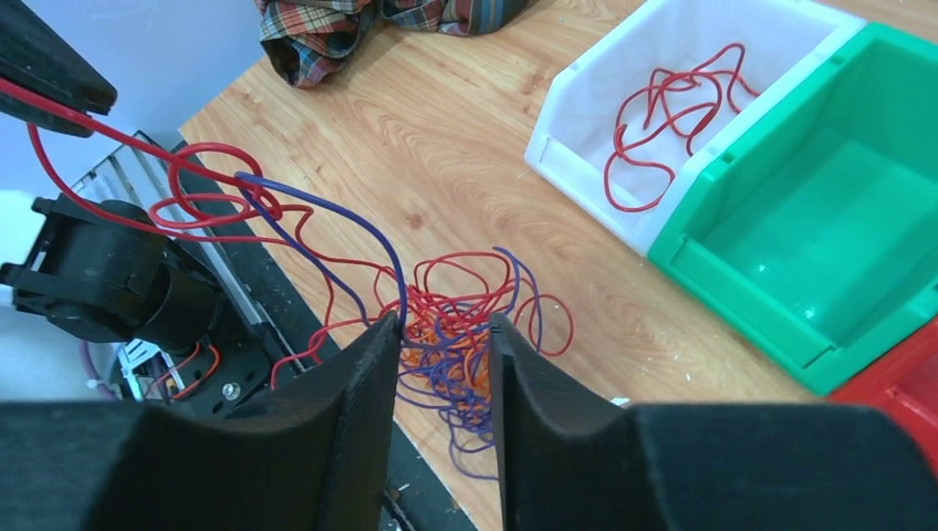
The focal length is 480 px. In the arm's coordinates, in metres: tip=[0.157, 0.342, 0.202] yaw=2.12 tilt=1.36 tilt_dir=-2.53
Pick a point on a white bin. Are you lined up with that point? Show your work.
White bin: at (792, 32)
Where the gripper would land, going straight down: (536, 422)
Gap right in the picture ≈ 0.192 m
Gap up in the picture ≈ 0.224 m
Picture right, in the arm's axes = (cos(yaw), sin(yaw)) = (cos(2.12), sin(2.12)) = (-0.522, 0.853)
Picture up, in the arm's axes = (-sin(yaw), cos(yaw)) = (-0.853, -0.522)
Move = gap right × picture right + gap up × picture up = 0.192 × (-0.522, 0.853) + 0.224 × (-0.853, -0.522) = (-0.291, 0.047) m
Target = tip + move = (0.157, 0.342) + (-0.291, 0.047) = (-0.134, 0.389) m
Length of the move = √((-0.291)² + 0.047²) = 0.295 m
Lined up (within 0.02 m)? 0.295 ≥ 0.02, so no
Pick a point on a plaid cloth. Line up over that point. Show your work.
Plaid cloth: at (314, 30)
Where the gripper would land, going straight down: (536, 422)
Gap right in the picture ≈ -0.181 m
Gap up in the picture ≈ 0.359 m
Picture right, in the arm's axes = (cos(yaw), sin(yaw)) = (cos(2.12), sin(2.12)) = (-0.522, 0.853)
Picture up, in the arm's axes = (-sin(yaw), cos(yaw)) = (-0.853, -0.522)
Move = gap right × picture right + gap up × picture up = -0.181 × (-0.522, 0.853) + 0.359 × (-0.853, -0.522) = (-0.212, -0.342) m
Target = tip + move = (0.157, 0.342) + (-0.212, -0.342) = (-0.055, 0.000) m
Length of the move = √((-0.212)² + (-0.342)²) = 0.402 m
Lined up before moving (within 0.02 m)? 0.402 ≥ 0.02, so no
